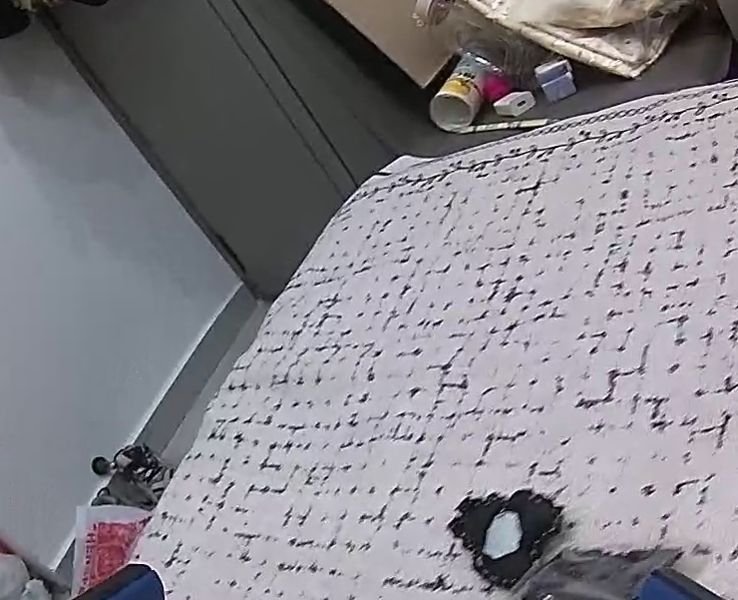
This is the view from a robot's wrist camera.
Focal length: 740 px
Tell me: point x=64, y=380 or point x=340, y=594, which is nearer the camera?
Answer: point x=340, y=594
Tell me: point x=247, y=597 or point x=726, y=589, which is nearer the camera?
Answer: point x=726, y=589
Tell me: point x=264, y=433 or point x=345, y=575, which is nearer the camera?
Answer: point x=345, y=575
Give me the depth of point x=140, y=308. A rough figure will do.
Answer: 169 centimeters
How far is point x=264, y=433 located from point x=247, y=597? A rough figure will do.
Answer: 16 centimeters
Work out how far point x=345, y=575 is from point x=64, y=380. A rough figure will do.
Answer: 124 centimeters
